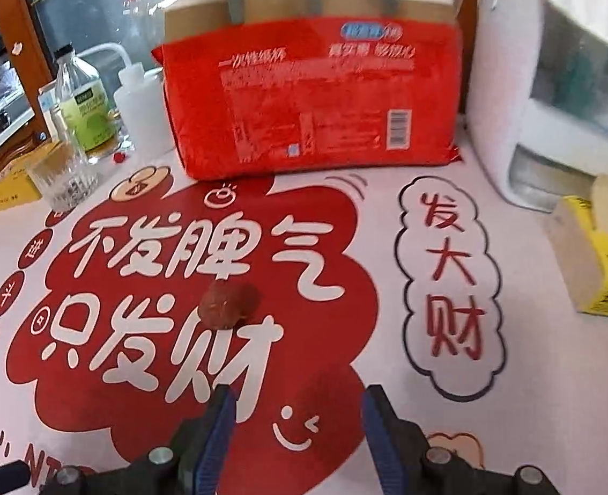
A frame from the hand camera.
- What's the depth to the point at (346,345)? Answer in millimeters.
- 200 millimeters
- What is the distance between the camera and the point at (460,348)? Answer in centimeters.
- 19.1 centimeters
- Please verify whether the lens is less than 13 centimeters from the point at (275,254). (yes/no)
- no
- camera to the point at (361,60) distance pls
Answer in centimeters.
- 24.9 centimeters
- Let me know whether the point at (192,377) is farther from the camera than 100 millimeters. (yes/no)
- yes
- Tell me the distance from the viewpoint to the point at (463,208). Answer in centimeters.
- 28.5 centimeters
